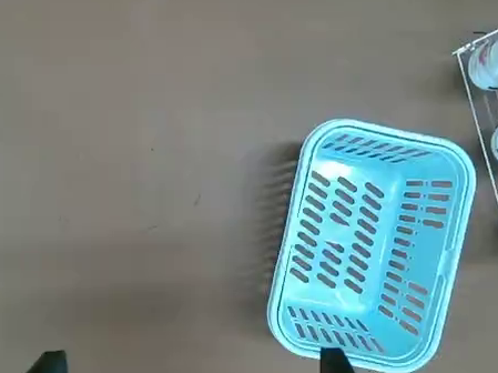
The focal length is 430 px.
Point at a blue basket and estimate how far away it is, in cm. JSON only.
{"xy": [383, 194], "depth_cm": 62.8}
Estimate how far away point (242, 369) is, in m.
0.638
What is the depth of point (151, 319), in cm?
63.3
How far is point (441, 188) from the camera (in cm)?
52.3
